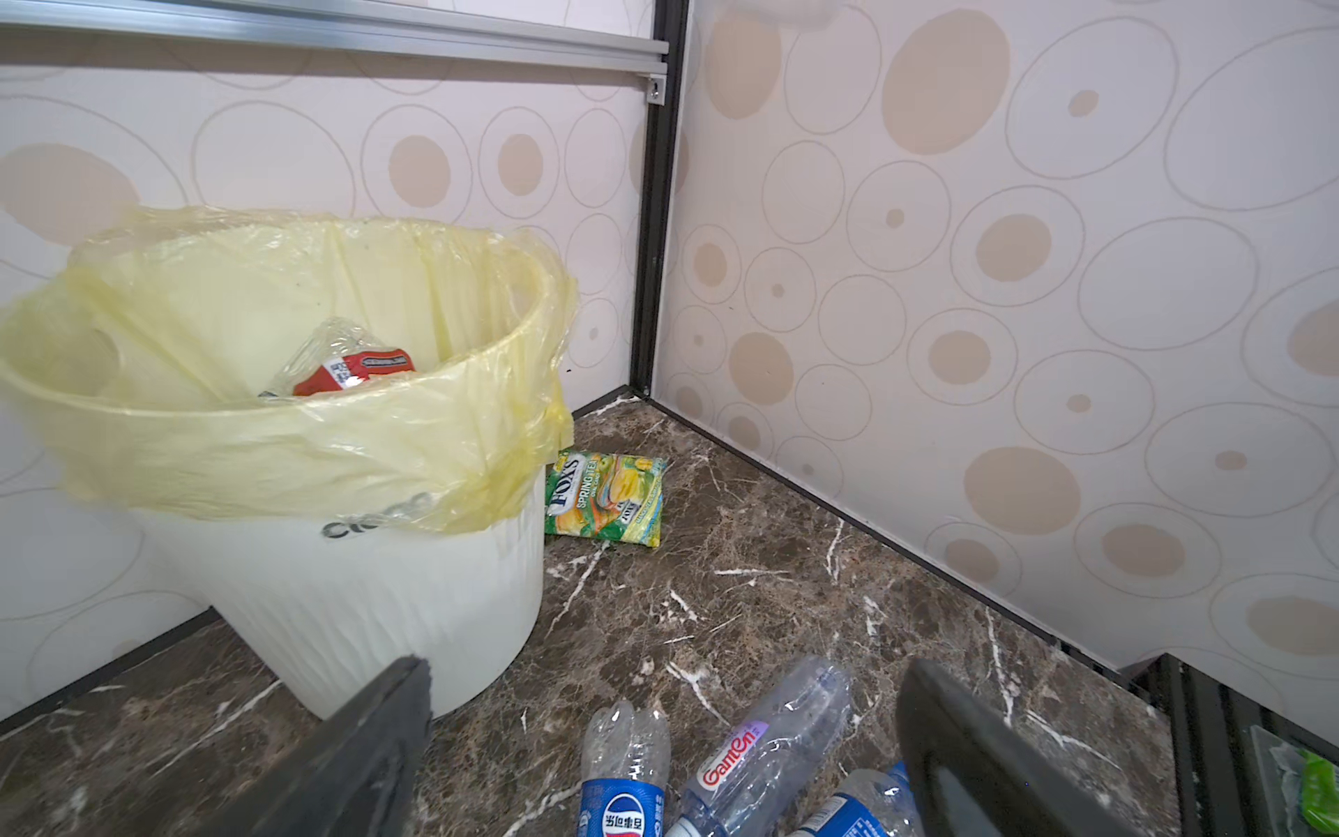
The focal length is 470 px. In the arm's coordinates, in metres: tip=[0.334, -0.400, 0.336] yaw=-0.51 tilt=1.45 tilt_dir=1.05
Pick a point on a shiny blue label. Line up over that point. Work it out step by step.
Shiny blue label: at (621, 803)
Going straight down, the gripper lands: below the picture
Gap right in the picture ≈ 0.000 m
Gap up in the picture ≈ 0.072 m
Picture right, in the arm's axes = (cos(yaw), sin(yaw)) = (cos(-0.51), sin(-0.51)) = (0.873, -0.488)
Picture up, in the arm's axes = (-sin(yaw), cos(yaw)) = (0.488, 0.873)
Move = gap right · picture right + gap up · picture up = 0.000 · (0.873, -0.488) + 0.072 · (0.488, 0.873) = (0.035, 0.063) m
Goal = tip + move = (0.334, -0.400) + (0.035, 0.063) = (0.369, -0.337) m
Length of the move = √(0.035² + 0.063²) = 0.072 m
Lined up to begin with (within 0.02 m)? 0.072 ≥ 0.02, so no
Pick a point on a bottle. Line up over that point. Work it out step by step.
Bottle: at (755, 774)
Going straight down, the gripper lands: below the picture
Gap right in the picture ≈ 0.093 m
Gap up in the picture ≈ 0.092 m
Picture right, in the arm's axes = (cos(yaw), sin(yaw)) = (cos(-0.51), sin(-0.51)) = (0.873, -0.488)
Picture up, in the arm's axes = (-sin(yaw), cos(yaw)) = (0.488, 0.873)
Move = gap right · picture right + gap up · picture up = 0.093 · (0.873, -0.488) + 0.092 · (0.488, 0.873) = (0.126, 0.035) m
Goal = tip + move = (0.334, -0.400) + (0.126, 0.035) = (0.460, -0.365) m
Length of the move = √(0.126² + 0.035²) = 0.131 m
Lined up to begin with (within 0.02 m)? 0.131 ≥ 0.02, so no
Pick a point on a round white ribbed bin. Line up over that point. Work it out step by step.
Round white ribbed bin: at (337, 600)
Going straight down, the gripper lands: below the picture
Gap right in the picture ≈ -0.166 m
Gap up in the picture ≈ 0.117 m
Picture right, in the arm's axes = (cos(yaw), sin(yaw)) = (cos(-0.51), sin(-0.51)) = (0.873, -0.488)
Picture up, in the arm's axes = (-sin(yaw), cos(yaw)) = (0.488, 0.873)
Move = gap right · picture right + gap up · picture up = -0.166 · (0.873, -0.488) + 0.117 · (0.488, 0.873) = (-0.088, 0.183) m
Goal = tip + move = (0.334, -0.400) + (-0.088, 0.183) = (0.246, -0.217) m
Length of the move = √((-0.088)² + 0.183²) = 0.203 m
Lined up to begin with (within 0.02 m)? 0.203 ≥ 0.02, so no
